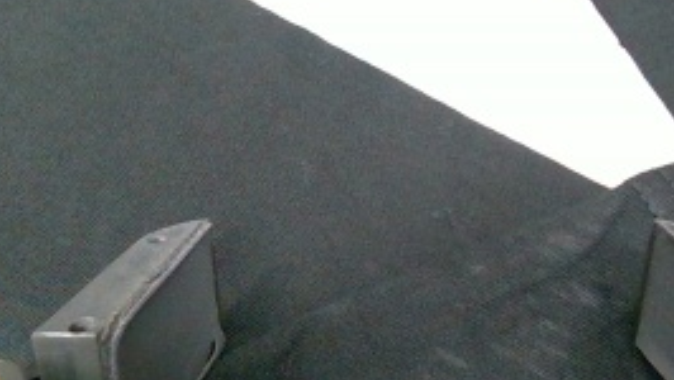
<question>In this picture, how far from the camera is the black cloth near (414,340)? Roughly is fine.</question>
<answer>About 9 cm.</answer>
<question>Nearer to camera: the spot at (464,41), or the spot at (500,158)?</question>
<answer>Looks like the spot at (500,158).</answer>
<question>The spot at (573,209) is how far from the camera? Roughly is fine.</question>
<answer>It's about 10 cm away.</answer>
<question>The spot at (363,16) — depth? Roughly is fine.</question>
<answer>The depth is 15 cm.</answer>
